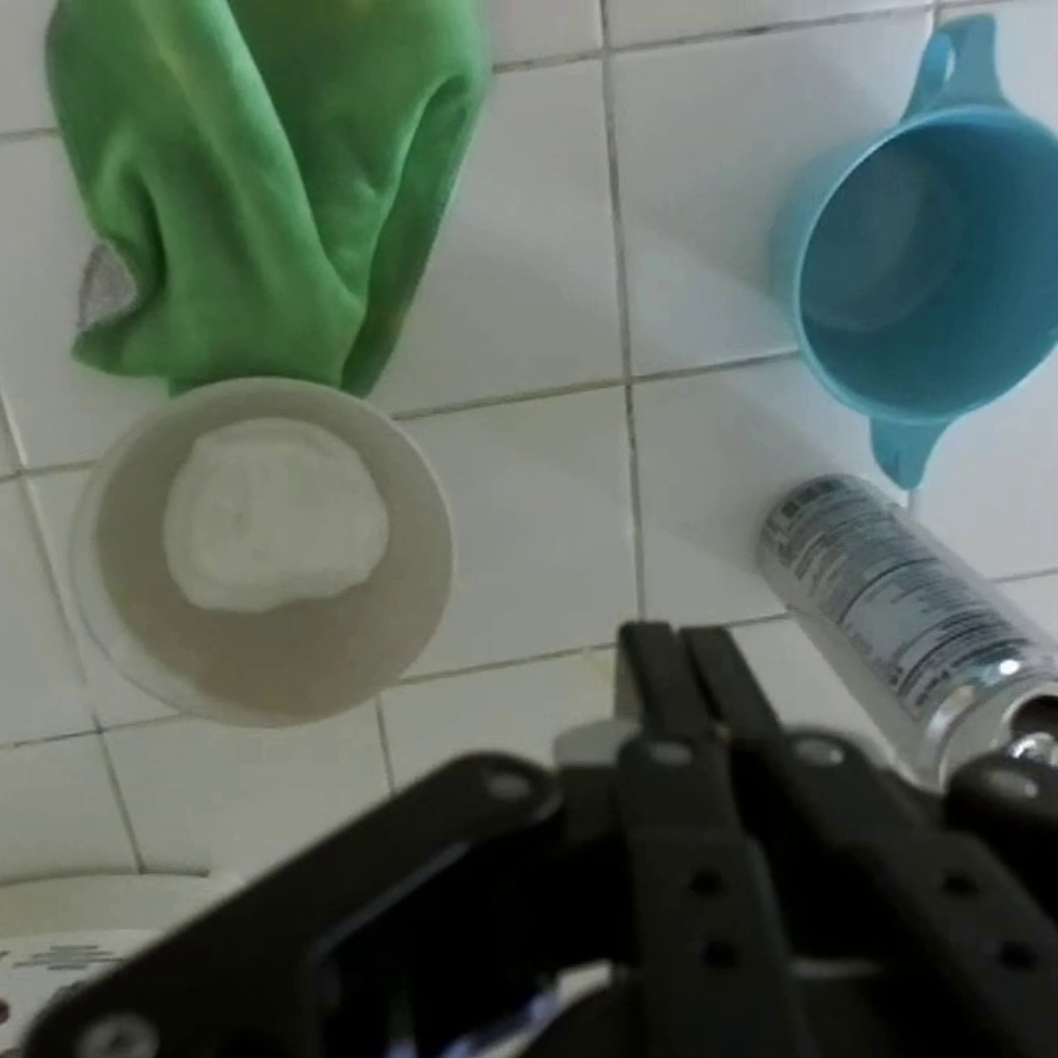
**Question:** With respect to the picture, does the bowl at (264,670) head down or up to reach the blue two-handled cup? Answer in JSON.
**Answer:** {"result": "up"}

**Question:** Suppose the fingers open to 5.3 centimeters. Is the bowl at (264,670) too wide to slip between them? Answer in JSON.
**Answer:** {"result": true}

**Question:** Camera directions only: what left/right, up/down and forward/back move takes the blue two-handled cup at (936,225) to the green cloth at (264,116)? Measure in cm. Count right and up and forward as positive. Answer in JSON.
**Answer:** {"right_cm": -22.7, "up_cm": 1.4, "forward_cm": -6.2}

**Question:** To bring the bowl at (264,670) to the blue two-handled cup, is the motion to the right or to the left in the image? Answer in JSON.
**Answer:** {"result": "right"}

